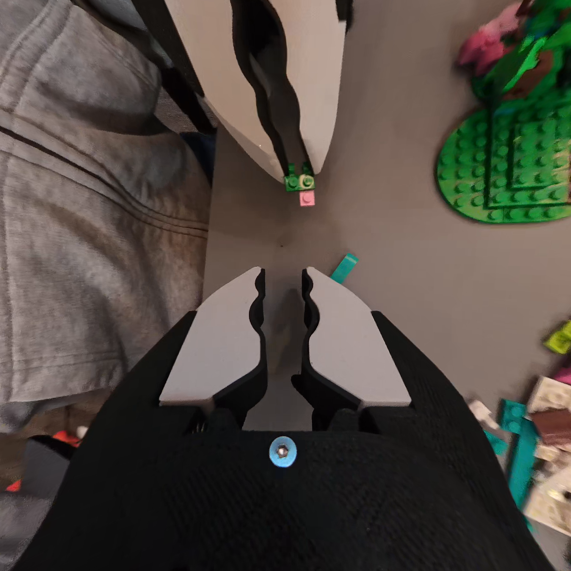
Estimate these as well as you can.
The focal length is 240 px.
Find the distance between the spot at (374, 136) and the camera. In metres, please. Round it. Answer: 0.15 m, roughly.
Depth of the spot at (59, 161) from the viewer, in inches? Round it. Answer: 5 in from the camera.
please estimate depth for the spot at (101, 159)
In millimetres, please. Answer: The depth is 149 mm.
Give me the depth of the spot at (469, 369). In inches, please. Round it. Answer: Maybe 5 in.
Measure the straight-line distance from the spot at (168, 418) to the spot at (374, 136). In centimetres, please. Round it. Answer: Estimated: 18 cm.
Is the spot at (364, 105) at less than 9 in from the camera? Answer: yep
